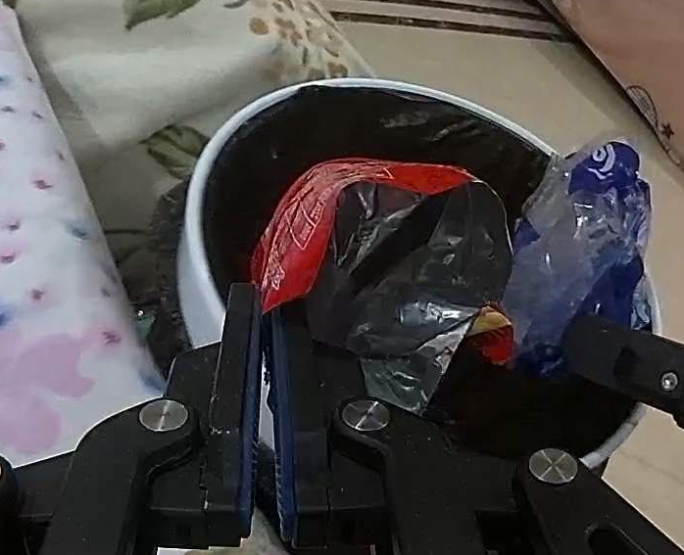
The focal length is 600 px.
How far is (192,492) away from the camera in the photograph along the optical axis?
0.07 m

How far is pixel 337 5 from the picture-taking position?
1456 millimetres

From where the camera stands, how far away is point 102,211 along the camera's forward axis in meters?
0.42

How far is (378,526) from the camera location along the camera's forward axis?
7.7cm

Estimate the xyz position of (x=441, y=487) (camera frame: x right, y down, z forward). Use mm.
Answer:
(13, 27, 72)

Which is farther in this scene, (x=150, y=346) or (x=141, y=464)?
(x=150, y=346)

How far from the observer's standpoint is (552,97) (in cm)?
145.8

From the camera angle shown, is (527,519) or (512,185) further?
(512,185)

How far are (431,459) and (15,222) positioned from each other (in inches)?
7.85

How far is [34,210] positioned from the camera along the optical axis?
0.721ft

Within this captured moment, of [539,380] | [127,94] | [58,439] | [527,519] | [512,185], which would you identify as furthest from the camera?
[127,94]

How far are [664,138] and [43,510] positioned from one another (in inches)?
65.00

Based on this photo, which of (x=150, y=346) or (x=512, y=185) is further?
(x=512, y=185)

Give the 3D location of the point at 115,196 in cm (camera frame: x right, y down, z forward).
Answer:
(-16.6, -5.6, 41.9)

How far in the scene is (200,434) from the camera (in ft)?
0.27

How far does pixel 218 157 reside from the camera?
21.8cm

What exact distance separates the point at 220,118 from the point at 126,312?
245mm

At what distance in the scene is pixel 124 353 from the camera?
196 millimetres

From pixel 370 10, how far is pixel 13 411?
152.5 centimetres

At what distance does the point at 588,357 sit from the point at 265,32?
333 mm

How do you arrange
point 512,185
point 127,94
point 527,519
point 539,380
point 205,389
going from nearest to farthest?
point 527,519
point 205,389
point 539,380
point 512,185
point 127,94

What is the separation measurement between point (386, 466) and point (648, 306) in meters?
0.20

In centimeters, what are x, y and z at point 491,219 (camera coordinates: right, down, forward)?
(2.8, -1.0, 11.2)
